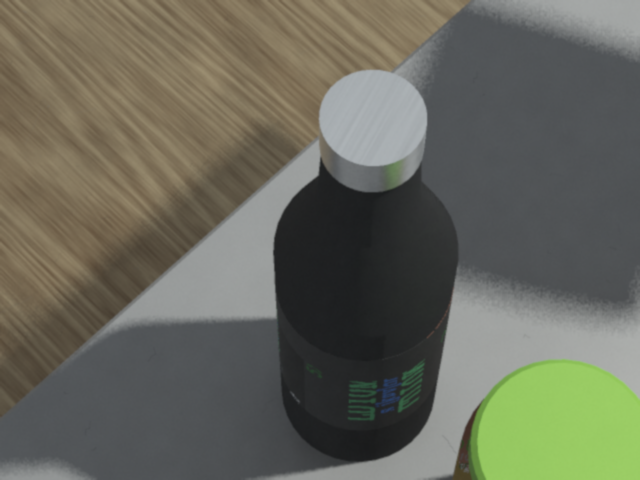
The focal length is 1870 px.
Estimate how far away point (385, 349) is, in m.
0.606
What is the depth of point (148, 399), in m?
0.729
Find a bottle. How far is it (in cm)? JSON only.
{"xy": [364, 276], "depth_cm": 57.2}
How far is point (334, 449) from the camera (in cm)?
70.9
